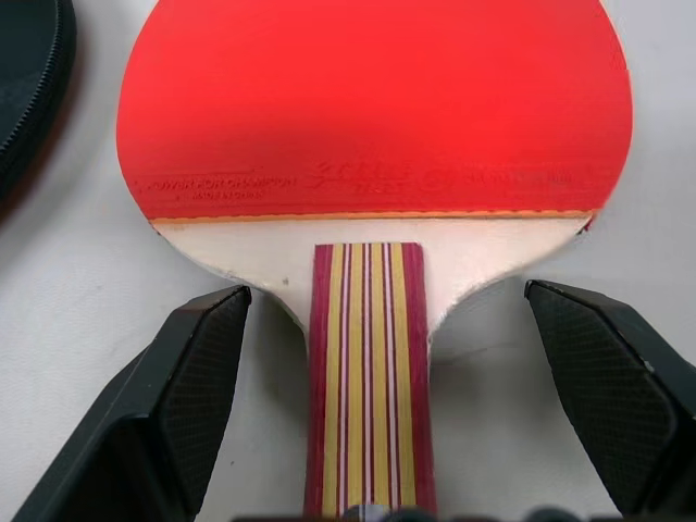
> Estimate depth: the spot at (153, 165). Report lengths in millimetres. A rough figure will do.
109 mm
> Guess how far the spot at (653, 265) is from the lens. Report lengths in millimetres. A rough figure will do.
113 mm
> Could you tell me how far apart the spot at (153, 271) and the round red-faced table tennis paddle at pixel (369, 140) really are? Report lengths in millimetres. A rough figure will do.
68 mm
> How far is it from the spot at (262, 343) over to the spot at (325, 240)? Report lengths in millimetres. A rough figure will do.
34 mm
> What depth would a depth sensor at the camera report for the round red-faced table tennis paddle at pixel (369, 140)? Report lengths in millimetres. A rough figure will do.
109 mm
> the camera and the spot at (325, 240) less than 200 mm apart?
Yes
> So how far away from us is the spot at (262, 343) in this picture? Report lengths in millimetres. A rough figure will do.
113 mm
